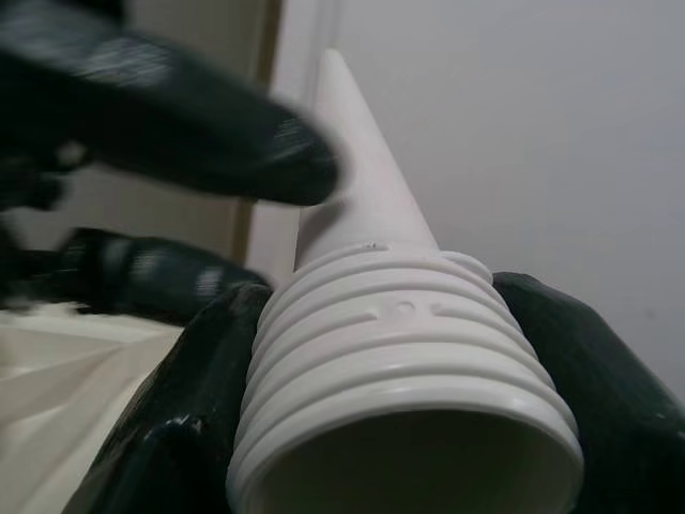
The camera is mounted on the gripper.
The distance between the camera and point (572, 327) comes out to seven centimetres.
From the viewpoint of this photo, point (377, 254) is seven centimetres away.
Point (278, 305) has a depth from the camera of seven centimetres.
Measured from the camera, point (565, 320) is seven centimetres away.
Given point (287, 119) and point (476, 328), the farther one from the lens is point (287, 119).
The distance from the camera to point (244, 327) is seven centimetres.
